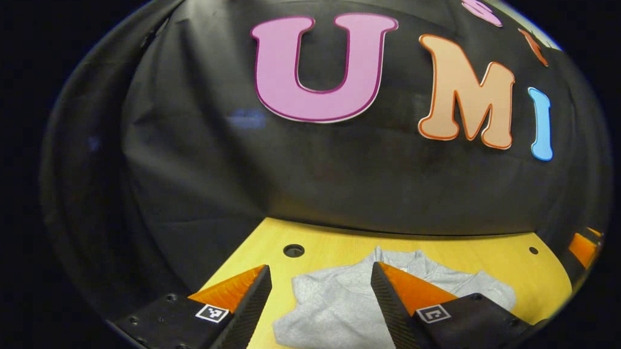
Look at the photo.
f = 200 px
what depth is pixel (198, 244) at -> Roughly 552 mm from the viewpoint.
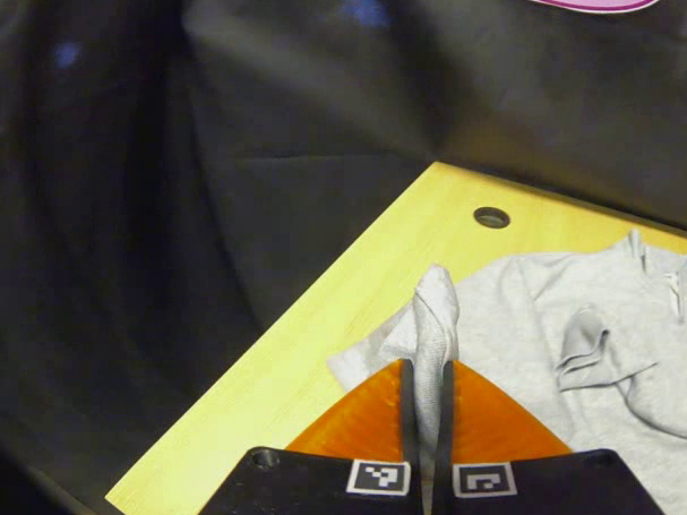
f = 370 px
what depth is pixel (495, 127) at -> Roughly 489 mm from the viewpoint.
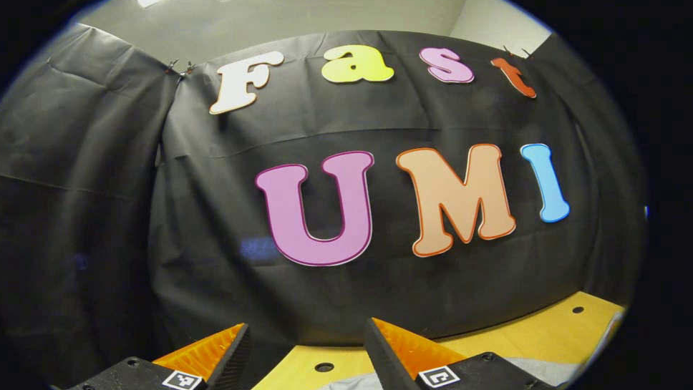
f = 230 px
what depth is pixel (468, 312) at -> Roughly 485 mm from the viewpoint.
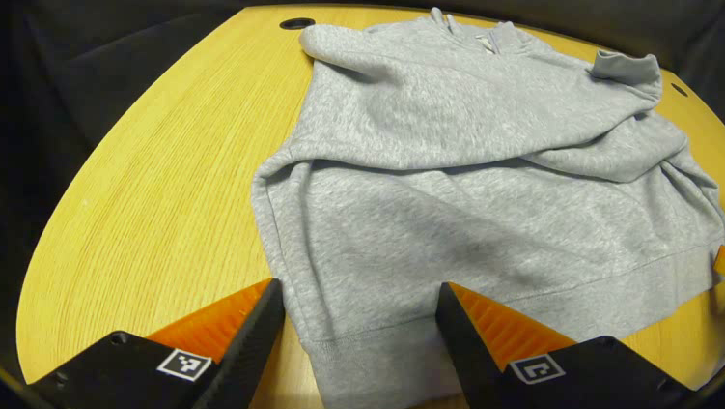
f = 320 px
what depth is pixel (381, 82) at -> Roughly 228 mm from the viewpoint.
